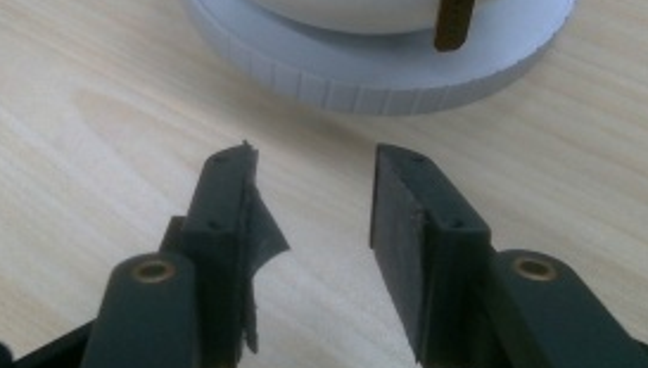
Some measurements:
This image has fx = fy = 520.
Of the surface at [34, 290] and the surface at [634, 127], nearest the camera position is the surface at [34, 290].
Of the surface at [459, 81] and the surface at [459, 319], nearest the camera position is the surface at [459, 319].
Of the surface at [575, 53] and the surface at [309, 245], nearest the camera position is the surface at [309, 245].
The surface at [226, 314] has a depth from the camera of 7.5 cm.
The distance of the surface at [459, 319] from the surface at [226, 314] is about 3.4 cm.
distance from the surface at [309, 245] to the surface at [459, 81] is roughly 7.8 cm
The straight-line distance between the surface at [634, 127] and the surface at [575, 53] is 3.6 cm.
